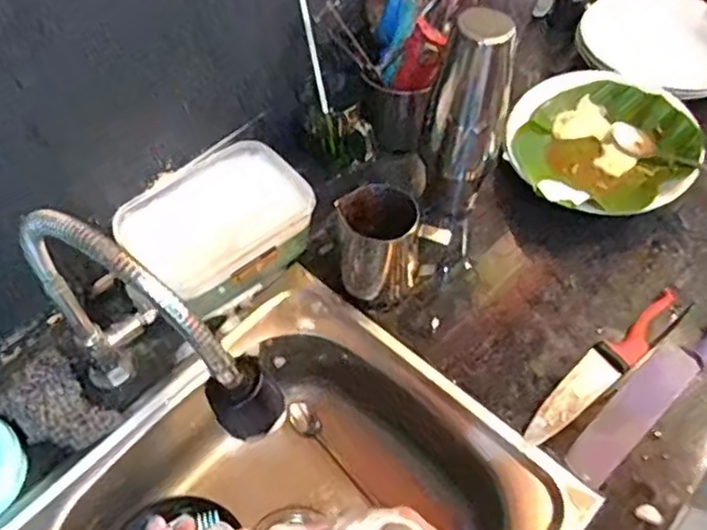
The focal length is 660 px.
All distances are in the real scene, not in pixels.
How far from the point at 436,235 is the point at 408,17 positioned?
0.29 m

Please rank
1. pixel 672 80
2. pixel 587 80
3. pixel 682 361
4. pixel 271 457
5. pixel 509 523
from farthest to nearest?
pixel 672 80 → pixel 587 80 → pixel 271 457 → pixel 682 361 → pixel 509 523

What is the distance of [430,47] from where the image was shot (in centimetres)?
76.8

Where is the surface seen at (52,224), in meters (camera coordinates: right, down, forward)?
(-0.195, -0.026, 0.432)

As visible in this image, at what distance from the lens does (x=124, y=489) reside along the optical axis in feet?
2.34

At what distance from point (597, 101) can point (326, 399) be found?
512mm

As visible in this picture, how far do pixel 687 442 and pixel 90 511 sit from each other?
61.2 cm

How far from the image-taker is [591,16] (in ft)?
3.30

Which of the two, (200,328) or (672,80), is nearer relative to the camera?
(200,328)

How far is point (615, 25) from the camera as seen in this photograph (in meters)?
0.98

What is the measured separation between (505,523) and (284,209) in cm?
39.8

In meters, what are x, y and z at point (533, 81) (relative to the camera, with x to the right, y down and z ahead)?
(0.288, -0.294, 1.065)

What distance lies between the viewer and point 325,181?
0.83 metres

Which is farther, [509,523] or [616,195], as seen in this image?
[616,195]

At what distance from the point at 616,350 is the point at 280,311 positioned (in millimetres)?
359

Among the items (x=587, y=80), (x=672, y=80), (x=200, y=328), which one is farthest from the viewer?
(x=672, y=80)

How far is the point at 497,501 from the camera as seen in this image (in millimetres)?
650

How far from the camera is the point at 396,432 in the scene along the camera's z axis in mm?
741

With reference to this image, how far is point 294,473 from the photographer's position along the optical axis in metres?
0.76

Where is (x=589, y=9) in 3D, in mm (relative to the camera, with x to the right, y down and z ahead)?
(358, -386, 1006)

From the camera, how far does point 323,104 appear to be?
0.81m

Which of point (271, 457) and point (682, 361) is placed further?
point (271, 457)

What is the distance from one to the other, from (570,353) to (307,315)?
0.933ft
